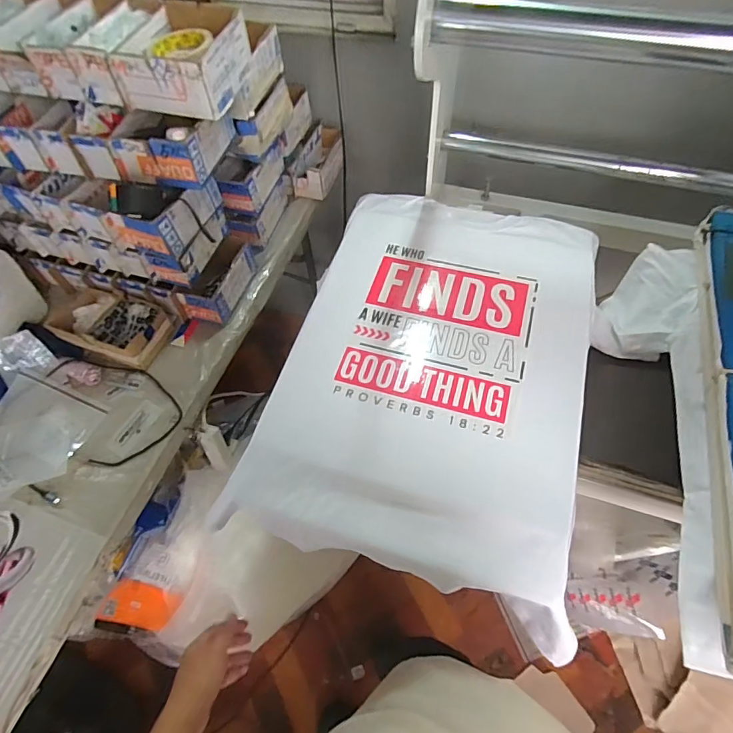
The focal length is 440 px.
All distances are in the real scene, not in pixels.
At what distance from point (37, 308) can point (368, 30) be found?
86.1 cm

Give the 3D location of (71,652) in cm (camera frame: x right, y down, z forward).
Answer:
(-78.0, 75.5, 116.9)

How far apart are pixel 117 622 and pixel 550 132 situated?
1.28 metres

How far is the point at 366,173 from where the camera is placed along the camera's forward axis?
109.3cm

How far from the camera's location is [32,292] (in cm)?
85.8

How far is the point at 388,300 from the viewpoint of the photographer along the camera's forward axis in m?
0.69

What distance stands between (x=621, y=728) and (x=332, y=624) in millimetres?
772

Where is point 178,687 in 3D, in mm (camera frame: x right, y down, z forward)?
(-211, 359, 495)

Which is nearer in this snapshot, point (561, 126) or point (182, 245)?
point (182, 245)

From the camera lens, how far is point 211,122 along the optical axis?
2.163ft

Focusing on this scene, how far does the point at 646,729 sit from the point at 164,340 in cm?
146.9

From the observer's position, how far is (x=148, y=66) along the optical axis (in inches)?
23.05

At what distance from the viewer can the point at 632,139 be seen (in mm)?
910

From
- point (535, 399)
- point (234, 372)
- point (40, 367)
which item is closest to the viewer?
point (535, 399)

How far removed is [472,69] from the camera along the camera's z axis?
2.954ft

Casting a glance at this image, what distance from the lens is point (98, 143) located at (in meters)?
0.64

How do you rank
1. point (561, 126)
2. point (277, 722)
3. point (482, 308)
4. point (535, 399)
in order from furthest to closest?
1. point (277, 722)
2. point (561, 126)
3. point (482, 308)
4. point (535, 399)

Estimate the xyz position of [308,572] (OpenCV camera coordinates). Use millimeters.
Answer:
(-107, 380, 817)

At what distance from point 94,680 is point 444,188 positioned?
1.56 meters

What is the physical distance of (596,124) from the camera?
923mm

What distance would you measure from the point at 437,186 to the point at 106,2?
0.67 m

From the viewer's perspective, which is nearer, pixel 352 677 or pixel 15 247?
pixel 15 247
